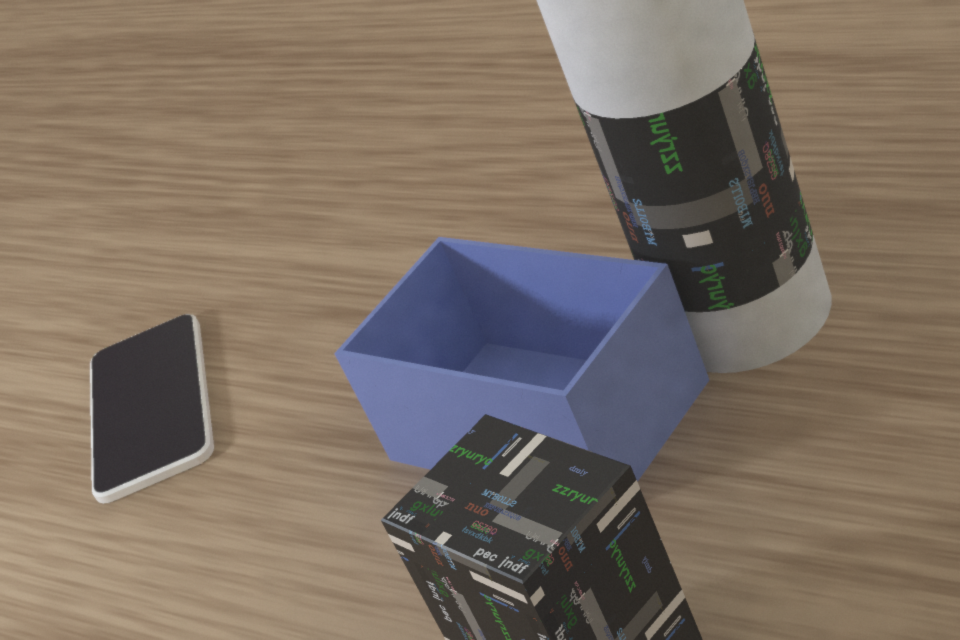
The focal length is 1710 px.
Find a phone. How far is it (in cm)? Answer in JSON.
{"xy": [149, 409], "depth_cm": 99.5}
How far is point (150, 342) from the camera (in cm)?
105.3
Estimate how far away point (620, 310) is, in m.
0.850
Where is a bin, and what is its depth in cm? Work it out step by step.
Pixel: (527, 342)
Endpoints: (344, 342), (705, 385)
Apparent size = √((705 - 344)² + (385 - 342)²) = 364 px
True size ≈ 18.0 cm
Distance from the camera = focal length × true size / apparent size = 1710 × 18.0 / 364 = 84.6 cm
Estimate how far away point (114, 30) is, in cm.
149.9
